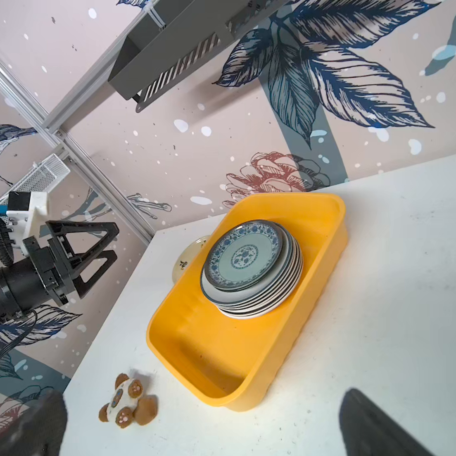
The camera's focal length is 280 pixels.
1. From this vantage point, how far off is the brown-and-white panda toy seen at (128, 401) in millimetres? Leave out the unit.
474
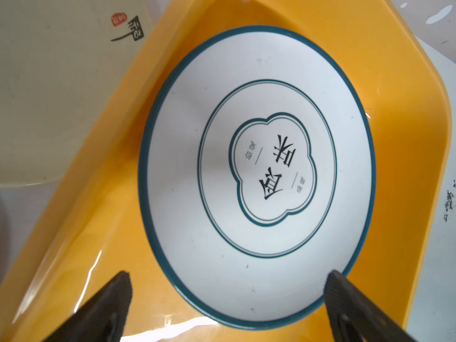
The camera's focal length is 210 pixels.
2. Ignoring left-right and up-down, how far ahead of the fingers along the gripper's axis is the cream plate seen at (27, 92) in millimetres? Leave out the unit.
72
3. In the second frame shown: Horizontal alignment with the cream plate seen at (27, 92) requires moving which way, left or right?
left
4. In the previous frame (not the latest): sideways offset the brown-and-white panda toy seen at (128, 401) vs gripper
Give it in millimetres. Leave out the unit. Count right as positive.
-124
